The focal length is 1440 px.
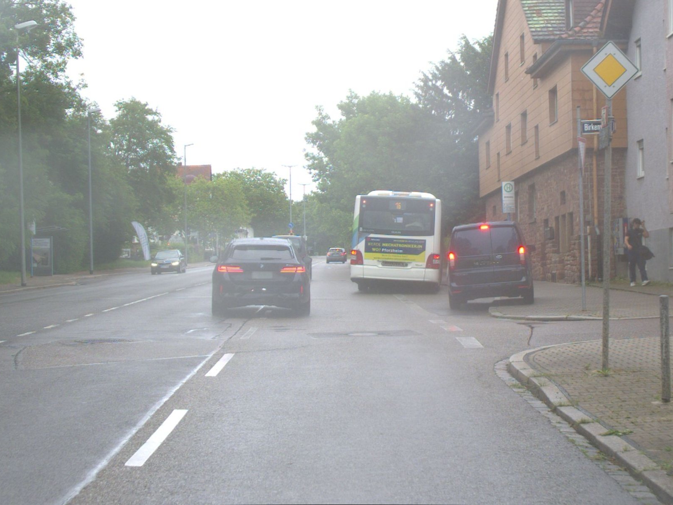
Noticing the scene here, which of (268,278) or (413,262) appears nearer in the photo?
(268,278)

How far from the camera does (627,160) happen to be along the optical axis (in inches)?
1628

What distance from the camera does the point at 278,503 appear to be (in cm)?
813

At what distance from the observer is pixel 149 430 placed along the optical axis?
11055 millimetres

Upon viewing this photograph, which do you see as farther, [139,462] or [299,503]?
[139,462]

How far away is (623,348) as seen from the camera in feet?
55.8

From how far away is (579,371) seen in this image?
47.6 ft

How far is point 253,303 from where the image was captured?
26.7 m

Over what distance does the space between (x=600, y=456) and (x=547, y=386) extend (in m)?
3.32

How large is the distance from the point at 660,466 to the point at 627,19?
3252cm

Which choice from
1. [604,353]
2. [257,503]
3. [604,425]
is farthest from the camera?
[604,353]

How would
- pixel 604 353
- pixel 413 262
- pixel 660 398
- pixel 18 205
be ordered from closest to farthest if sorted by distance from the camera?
pixel 660 398, pixel 604 353, pixel 413 262, pixel 18 205

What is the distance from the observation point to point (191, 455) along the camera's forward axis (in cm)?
977

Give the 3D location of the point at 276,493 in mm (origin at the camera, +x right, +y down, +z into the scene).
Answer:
(-347, 1394, 8388)

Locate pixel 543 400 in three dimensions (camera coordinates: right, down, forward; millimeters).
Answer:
(1962, 1392, 13658)

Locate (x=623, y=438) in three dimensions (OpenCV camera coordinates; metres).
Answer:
(2.07, 1.34, 10.42)

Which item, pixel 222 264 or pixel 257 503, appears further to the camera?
pixel 222 264

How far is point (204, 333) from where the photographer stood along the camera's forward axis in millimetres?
22033

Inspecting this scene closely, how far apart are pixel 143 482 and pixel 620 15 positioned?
33.7 meters

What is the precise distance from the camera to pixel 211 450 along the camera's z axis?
10146 mm

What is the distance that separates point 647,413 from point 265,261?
50.7 ft

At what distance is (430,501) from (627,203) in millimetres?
34019

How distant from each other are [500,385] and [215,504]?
6.74 meters
